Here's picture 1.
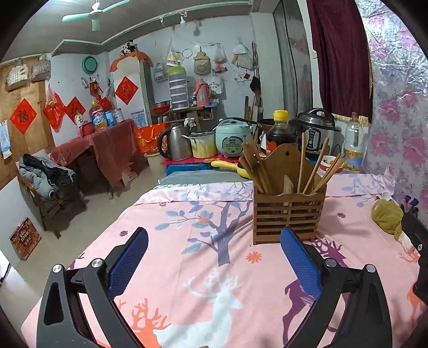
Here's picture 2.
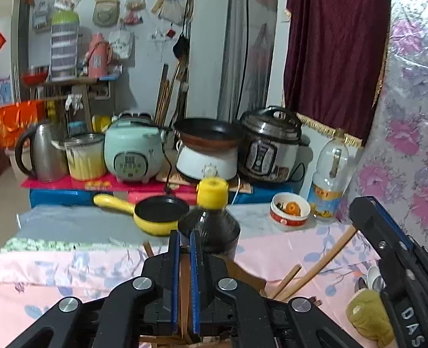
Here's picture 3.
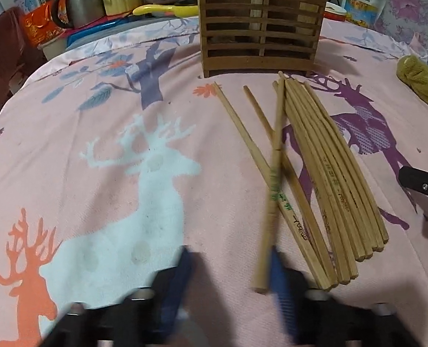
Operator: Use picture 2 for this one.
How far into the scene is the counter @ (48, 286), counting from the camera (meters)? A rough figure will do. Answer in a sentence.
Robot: The camera is 0.3 m from the counter @ (48, 286).
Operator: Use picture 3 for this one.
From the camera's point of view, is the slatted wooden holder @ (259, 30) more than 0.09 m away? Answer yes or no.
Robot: Yes.
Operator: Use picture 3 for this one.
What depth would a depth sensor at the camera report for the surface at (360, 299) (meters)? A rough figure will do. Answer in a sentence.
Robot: I'd estimate 0.1 m.
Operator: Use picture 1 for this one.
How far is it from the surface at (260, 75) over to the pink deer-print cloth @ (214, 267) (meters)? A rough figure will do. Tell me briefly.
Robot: roughly 2.3 m
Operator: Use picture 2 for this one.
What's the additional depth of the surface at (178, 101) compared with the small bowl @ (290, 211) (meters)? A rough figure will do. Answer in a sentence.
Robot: My estimate is 1.5 m.
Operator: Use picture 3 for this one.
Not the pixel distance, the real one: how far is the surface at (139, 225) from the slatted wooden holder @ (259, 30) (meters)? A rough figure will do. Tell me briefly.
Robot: 0.2 m
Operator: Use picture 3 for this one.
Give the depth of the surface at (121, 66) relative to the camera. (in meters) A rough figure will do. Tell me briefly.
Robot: Maybe 0.3 m.
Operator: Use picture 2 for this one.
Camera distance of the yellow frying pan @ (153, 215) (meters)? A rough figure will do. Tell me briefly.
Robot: Roughly 0.6 m.
